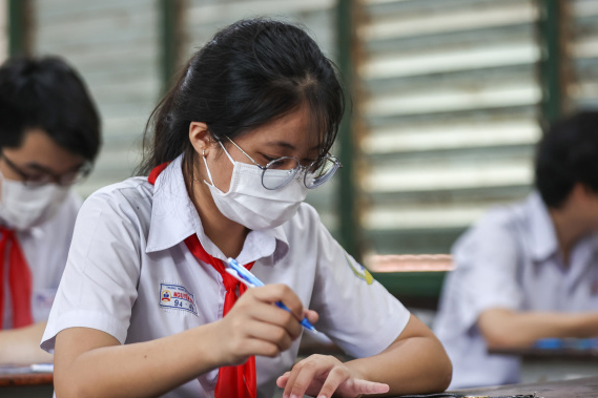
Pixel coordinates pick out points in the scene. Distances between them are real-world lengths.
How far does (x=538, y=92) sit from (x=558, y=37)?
0.27 meters

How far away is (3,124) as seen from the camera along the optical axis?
4.84 meters

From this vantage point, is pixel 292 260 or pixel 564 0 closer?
pixel 292 260

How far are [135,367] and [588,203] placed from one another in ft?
12.7

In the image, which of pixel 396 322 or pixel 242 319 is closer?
pixel 242 319

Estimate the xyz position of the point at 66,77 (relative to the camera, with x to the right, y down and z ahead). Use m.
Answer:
(-0.65, -0.34, 4.98)

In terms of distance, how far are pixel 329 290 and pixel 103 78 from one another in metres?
6.14

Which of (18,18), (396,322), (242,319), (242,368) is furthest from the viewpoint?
(18,18)

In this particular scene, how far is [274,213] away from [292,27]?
1.13ft

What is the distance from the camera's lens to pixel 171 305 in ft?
10.1

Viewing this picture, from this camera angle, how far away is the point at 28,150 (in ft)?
15.8

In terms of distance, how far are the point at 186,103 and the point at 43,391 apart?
0.82 m

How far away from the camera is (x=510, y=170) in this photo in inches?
298

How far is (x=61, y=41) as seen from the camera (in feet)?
32.1

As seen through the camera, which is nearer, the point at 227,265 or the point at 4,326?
the point at 227,265

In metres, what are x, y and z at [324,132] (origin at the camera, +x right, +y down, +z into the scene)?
(0.04, -0.12, 3.13)

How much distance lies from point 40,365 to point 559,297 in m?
2.83

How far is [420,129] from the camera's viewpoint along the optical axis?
7937 mm

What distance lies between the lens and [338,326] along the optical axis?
354cm

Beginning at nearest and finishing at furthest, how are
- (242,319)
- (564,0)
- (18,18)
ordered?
(242,319)
(564,0)
(18,18)

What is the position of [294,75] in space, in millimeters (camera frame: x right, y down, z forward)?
(-7, -215, 3090)

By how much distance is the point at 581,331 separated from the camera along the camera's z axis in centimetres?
590

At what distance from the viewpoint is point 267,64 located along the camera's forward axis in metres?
3.08
